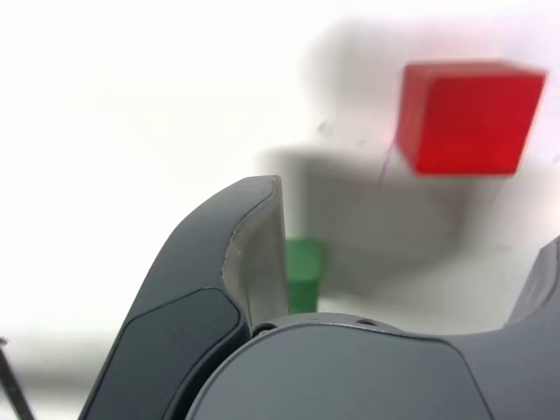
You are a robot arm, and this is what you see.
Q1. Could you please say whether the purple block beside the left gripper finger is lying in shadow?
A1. The block beside the left gripper finger is actually green rather than purple, and shadow falls next to it.

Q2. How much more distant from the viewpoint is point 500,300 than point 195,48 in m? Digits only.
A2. 0.05

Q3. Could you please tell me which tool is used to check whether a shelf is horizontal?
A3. A spirit level.

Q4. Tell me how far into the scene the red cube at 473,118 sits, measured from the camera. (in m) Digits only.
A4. 0.13

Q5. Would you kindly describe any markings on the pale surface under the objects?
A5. The pale surface has a few faint marks, including a thin pinkish-purple line.

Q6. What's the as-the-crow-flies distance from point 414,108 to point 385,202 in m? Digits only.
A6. 0.06

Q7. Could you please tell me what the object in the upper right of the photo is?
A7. A red cube.

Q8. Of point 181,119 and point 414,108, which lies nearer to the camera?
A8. point 414,108

